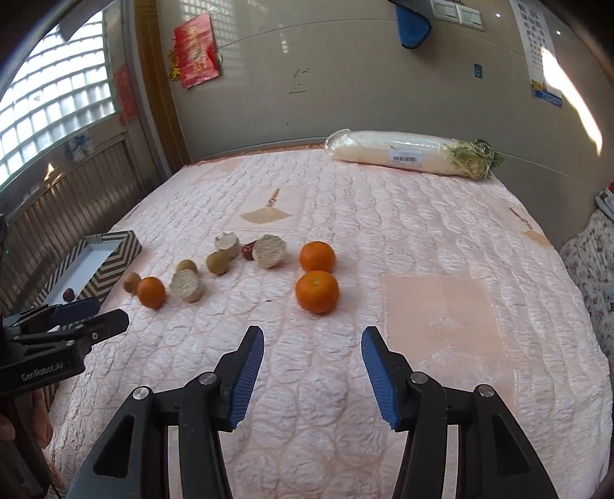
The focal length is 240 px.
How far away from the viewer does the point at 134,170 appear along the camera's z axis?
0.565 metres

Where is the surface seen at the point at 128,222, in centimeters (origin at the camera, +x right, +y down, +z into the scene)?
(-39.4, -10.9, 40.3)

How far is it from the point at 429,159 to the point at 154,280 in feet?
1.414

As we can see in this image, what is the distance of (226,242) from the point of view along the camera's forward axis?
0.247 meters

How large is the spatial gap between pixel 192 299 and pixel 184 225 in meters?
0.179

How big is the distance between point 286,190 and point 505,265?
324 millimetres

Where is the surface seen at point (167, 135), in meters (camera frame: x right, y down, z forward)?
(-0.503, -0.492, 0.632)

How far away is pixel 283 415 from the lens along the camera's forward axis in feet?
0.426

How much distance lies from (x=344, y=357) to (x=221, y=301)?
12.2 cm

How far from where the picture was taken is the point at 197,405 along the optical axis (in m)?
0.059

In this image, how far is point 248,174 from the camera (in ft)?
1.457

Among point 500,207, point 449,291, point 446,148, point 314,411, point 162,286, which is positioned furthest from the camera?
point 446,148

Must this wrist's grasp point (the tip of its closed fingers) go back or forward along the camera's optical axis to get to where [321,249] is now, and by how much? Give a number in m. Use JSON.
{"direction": "forward", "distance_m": 0.076}

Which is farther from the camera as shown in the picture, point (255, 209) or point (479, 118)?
point (479, 118)

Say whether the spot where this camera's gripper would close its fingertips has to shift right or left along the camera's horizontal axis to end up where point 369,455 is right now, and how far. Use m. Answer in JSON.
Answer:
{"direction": "right", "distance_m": 0.034}

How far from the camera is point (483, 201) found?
0.908 ft

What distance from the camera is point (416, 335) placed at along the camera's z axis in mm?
157

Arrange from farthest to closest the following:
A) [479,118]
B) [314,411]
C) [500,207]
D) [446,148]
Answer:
[479,118], [446,148], [500,207], [314,411]

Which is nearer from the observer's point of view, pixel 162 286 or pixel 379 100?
pixel 162 286

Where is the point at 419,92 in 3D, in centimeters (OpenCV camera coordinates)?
(32.0, -51.5, 47.5)

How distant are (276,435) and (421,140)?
1.445 ft

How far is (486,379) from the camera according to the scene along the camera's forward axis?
0.118 m

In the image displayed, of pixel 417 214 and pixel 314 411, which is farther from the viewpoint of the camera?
pixel 417 214

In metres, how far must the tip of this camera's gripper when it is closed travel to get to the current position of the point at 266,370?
0.052

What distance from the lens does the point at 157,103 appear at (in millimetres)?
538

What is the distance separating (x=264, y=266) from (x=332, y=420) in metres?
0.149

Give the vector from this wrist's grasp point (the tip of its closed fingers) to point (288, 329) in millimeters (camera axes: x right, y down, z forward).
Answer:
(-16, 7, 49)
